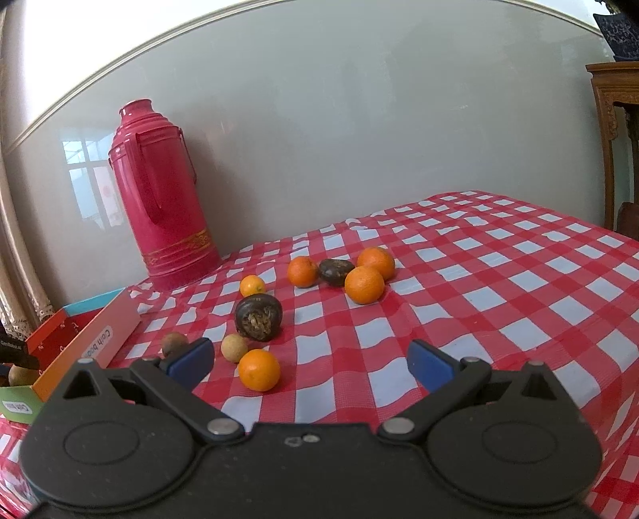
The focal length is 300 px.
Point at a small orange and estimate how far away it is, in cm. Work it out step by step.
Position in the image: (258, 368)
Opposite edges: (238, 362), (279, 377)
Span in the image = sqrt((279 - 238)^2 + (377 - 362)^2) = 44 px
Physical span ≈ 3.2 cm
Distance from the camera = focal length * physical span / span in the image = 300 * 3.2 / 44 = 21.8 cm
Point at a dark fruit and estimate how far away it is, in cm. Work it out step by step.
Position in the image: (258, 312)
Opposite edges: (258, 293), (258, 341)
Span in the image = 341 - 293 = 48 px
Physical span ≈ 4.5 cm
Distance from the camera = focal length * physical span / span in the image = 300 * 4.5 / 48 = 28.1 cm
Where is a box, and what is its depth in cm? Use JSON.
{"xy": [94, 327], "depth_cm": 29.4}
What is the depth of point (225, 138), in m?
0.562
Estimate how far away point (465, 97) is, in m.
0.542
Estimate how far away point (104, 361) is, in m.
0.294
